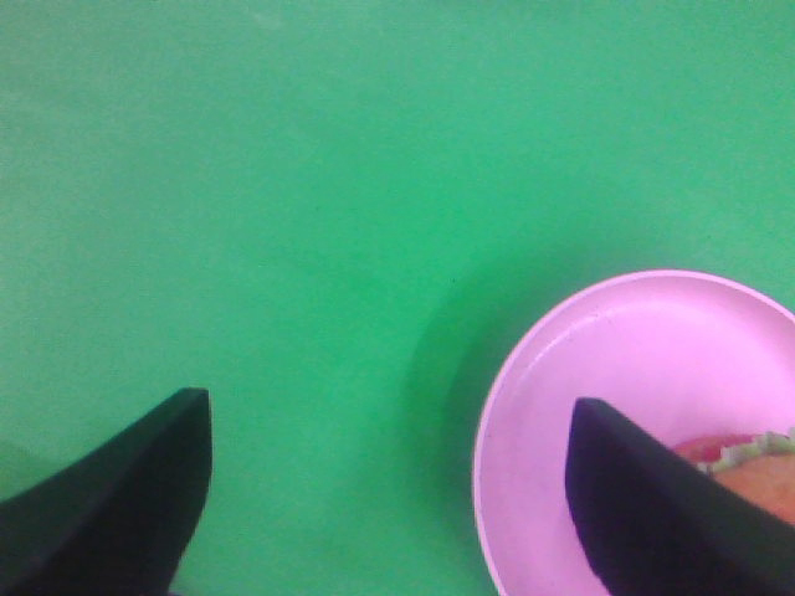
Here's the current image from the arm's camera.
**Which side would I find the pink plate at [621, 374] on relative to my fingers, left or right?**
Going by the photo, right.

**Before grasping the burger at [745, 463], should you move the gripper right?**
Yes

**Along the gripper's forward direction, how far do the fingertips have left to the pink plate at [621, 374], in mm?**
The pink plate at [621, 374] is 175 mm ahead.

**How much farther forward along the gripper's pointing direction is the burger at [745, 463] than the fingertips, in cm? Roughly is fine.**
About 11 cm along the axis.

